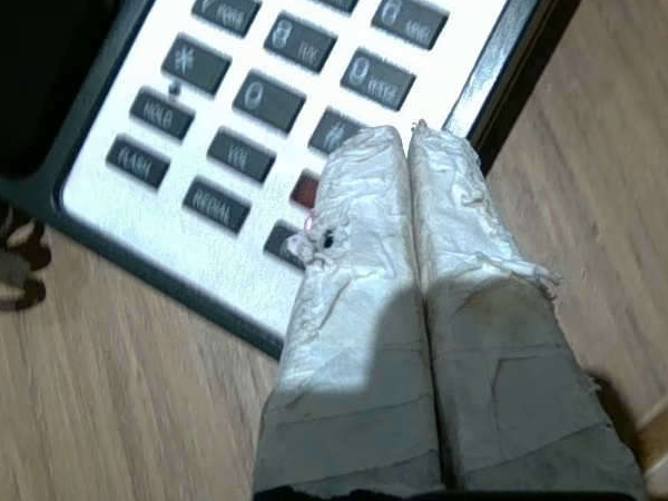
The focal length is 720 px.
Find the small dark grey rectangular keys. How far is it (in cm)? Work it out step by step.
Pixel: (302, 42)
Opposite edges: (270, 28), (328, 55)
Size in the image = √((328 − 270)² + (55 − 28)²) = 64 px
Actual size ≈ 1.5 cm
Distance = focal length × actual size / size in the image = 720 × 1.5 / 64 = 16.9 cm
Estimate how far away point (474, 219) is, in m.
0.096
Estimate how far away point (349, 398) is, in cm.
7.4
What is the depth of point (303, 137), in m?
0.160
